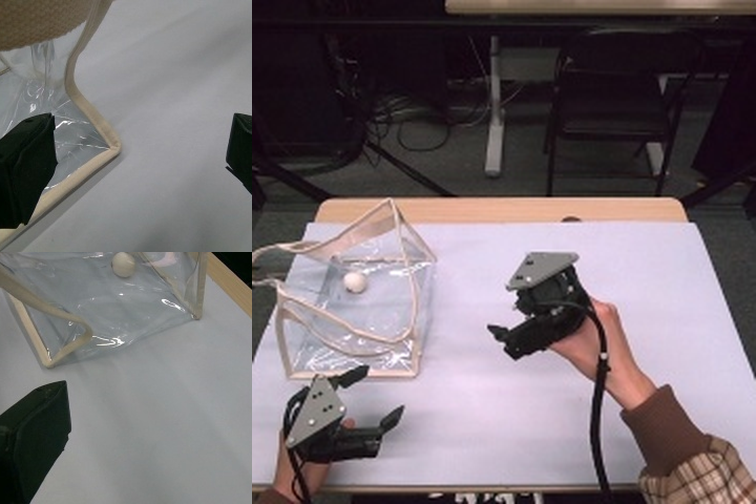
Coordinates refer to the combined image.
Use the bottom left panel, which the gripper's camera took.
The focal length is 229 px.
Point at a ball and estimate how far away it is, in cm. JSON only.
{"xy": [123, 264], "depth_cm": 40.5}
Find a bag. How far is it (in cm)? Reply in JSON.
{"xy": [103, 310], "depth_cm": 34.5}
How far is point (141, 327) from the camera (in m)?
0.342
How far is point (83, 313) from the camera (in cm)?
33.4
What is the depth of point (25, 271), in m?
0.355
